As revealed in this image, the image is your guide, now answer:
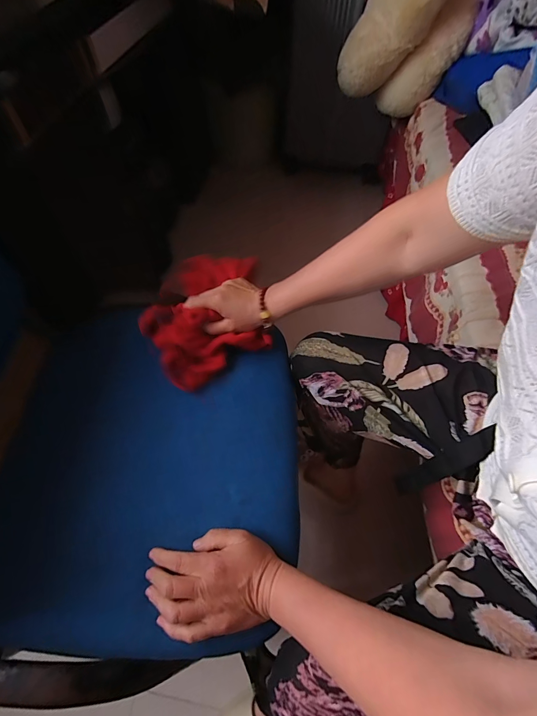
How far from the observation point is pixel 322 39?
3.991 feet

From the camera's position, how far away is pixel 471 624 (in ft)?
0.998

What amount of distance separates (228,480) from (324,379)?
19.6 centimetres

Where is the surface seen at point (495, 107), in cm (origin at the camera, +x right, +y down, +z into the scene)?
(63.6, -70.2, 97.9)

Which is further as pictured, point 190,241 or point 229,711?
point 190,241

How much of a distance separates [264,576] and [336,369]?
0.907 ft

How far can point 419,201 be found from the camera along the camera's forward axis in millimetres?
354

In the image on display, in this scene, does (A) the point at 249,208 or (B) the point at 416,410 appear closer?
(B) the point at 416,410

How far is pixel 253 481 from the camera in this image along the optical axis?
419 millimetres

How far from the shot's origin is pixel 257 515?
1.301 feet

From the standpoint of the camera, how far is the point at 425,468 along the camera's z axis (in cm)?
47.9

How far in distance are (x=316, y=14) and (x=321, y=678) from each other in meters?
1.675

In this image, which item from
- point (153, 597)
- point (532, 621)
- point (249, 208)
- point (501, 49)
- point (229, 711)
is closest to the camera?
point (532, 621)

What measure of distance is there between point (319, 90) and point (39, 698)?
1761mm

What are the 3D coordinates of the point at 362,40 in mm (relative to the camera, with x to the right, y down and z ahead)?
(280, -957, 1051)

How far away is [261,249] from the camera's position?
1.861 m

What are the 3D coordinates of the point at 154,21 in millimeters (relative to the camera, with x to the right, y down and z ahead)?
(-294, -856, 877)

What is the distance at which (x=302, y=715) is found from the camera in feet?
0.910

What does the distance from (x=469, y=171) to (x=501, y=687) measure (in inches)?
13.65

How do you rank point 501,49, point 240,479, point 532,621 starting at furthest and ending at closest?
point 501,49, point 240,479, point 532,621

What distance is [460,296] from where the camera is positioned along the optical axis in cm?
68.3

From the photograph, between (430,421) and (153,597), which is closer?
(153,597)

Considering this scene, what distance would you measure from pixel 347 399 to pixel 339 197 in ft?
4.878
